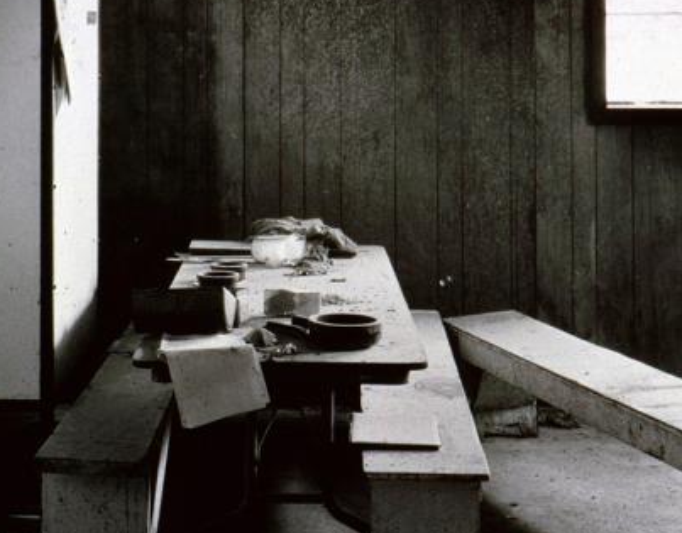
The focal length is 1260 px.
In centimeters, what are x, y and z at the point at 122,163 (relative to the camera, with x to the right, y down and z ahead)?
(-91, -43, 521)

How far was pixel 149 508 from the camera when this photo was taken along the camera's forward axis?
3.21 meters

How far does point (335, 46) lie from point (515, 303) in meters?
1.32

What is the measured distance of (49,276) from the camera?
3.79 meters

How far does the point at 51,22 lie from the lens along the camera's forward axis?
3764mm

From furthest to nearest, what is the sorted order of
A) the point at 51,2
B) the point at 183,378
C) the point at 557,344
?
the point at 557,344
the point at 51,2
the point at 183,378

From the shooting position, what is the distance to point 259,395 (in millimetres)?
2683

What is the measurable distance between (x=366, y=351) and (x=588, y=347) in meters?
1.86

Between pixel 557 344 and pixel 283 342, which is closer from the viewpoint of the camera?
pixel 283 342

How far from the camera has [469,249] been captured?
5313 mm

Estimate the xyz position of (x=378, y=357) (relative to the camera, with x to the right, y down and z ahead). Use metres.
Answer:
(0.08, 0.20, 2.81)

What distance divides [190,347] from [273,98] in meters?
2.59

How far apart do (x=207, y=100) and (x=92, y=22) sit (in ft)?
2.63

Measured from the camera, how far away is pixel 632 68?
5.28m

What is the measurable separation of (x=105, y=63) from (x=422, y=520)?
2.80 metres

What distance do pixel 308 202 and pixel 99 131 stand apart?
3.00ft

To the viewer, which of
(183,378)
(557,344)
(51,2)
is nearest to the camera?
(183,378)

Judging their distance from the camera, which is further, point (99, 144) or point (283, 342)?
point (99, 144)

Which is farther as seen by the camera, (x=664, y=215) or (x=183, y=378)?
(x=664, y=215)

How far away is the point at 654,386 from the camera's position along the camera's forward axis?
3906 mm

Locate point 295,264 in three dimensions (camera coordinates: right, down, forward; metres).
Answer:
(-0.15, -0.01, 4.10)

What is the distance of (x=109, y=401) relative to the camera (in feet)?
11.8

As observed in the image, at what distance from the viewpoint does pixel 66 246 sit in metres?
4.12
